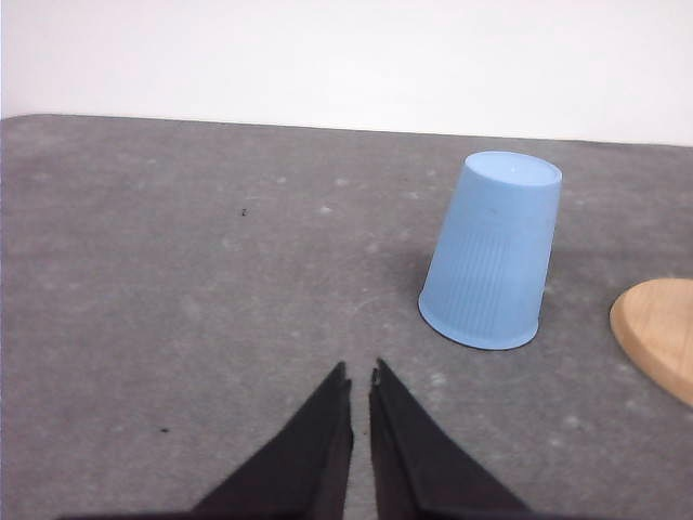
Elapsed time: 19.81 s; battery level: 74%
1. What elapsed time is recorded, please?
The recorded elapsed time is 19.81 s.
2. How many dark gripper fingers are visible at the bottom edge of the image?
Two gripper fingers.
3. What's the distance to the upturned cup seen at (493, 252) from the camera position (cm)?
30.0
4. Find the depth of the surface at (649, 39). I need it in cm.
68.0
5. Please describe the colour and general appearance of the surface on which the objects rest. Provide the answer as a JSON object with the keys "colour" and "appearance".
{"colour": "dark grey", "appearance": "flat and mottled, with a few small dark specks"}
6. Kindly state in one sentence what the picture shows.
The picture shows a light blue, tapered, cup-like object standing with its wide end down on a dark grey surface, with part of a rounded, light brown wooden-looking object at the right edge and dark gripper fingers at the bottom.
